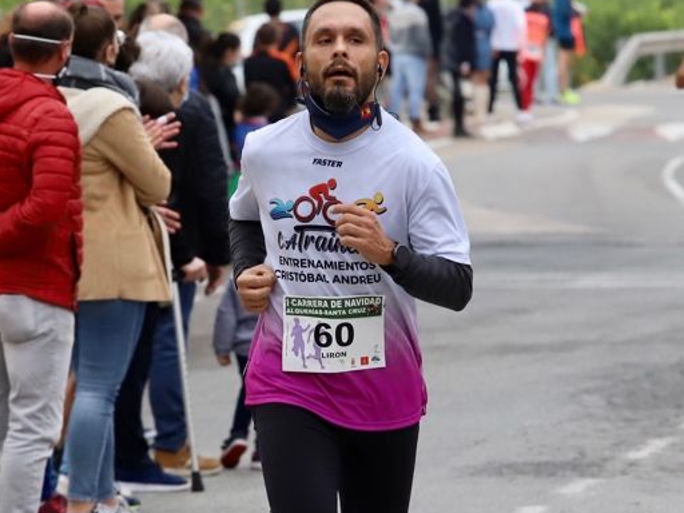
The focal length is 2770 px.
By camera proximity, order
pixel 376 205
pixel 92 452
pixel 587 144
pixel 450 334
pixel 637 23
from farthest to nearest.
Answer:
pixel 637 23 > pixel 587 144 > pixel 450 334 > pixel 92 452 > pixel 376 205

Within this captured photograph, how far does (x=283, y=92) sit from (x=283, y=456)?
11241mm

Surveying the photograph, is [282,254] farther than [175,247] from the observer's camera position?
No

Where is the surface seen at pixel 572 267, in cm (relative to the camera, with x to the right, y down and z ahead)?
(172, 8, 2067)

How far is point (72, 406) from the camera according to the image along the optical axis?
10116 mm

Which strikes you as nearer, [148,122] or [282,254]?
[282,254]

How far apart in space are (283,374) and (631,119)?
33.1 metres

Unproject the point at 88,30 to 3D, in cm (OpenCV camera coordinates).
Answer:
(-89, -80, 976)

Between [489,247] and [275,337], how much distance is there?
16.1 meters

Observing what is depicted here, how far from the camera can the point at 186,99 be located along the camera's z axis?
36.8ft

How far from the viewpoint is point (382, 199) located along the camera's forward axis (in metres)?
6.40

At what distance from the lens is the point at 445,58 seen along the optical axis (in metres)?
35.8

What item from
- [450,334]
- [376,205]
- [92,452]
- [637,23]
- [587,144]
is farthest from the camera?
[637,23]

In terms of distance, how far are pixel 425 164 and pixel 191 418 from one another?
246 inches

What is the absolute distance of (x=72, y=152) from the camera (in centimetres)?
898

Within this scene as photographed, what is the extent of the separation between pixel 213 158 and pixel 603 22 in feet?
178

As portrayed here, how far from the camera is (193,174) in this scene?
11288 mm

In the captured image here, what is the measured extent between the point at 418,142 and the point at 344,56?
1.19 ft

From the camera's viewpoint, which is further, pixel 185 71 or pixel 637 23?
pixel 637 23

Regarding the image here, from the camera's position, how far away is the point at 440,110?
3784cm

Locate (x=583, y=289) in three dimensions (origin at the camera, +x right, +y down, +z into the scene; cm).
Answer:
(167, 23, 1912)

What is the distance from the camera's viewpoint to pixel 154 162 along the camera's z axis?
9.83m

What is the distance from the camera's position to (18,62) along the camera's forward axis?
897 centimetres
